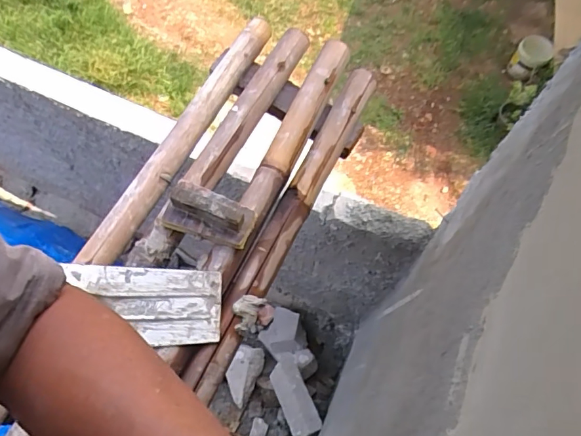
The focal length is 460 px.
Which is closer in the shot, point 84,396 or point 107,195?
point 84,396

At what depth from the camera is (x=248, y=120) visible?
2.138 ft

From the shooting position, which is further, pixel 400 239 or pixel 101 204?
pixel 101 204

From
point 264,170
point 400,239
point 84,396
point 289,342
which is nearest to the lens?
point 84,396

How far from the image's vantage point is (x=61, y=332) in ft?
0.834

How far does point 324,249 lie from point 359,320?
61.0 centimetres

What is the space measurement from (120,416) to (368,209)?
1.142 meters

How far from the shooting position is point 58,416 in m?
0.233

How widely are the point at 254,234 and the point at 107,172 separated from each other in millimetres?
1475

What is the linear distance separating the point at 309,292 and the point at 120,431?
1.832 metres

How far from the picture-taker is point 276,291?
2234 millimetres

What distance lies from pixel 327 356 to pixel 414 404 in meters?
1.529

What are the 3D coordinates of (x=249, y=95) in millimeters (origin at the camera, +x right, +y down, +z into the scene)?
(-61, -182, 672)

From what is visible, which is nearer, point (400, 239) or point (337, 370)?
point (400, 239)

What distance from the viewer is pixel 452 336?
0.665 metres

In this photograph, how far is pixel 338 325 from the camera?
2181 millimetres

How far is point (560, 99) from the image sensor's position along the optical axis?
666mm

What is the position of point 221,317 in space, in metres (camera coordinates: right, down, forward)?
(-0.083, 0.119, 0.548)

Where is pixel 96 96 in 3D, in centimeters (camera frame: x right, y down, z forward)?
(-63.6, -39.9, 148.4)

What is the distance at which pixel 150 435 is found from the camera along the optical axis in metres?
0.211

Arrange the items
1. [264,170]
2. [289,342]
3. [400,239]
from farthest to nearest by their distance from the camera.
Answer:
[289,342]
[400,239]
[264,170]

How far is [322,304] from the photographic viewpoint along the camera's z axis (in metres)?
2.073

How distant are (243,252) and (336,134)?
233 millimetres
